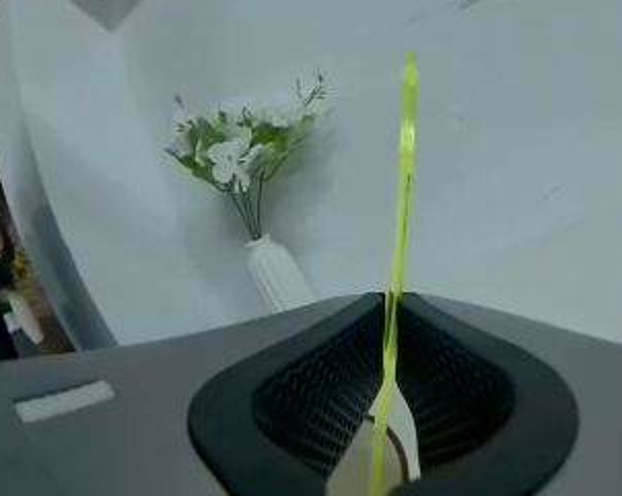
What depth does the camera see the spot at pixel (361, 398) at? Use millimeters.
104
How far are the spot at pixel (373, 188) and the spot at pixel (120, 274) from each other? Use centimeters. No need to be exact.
41
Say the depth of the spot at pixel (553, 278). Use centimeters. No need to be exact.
31
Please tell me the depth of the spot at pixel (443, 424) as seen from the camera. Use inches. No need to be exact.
3
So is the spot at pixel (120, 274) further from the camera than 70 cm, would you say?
No.
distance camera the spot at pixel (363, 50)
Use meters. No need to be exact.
0.29
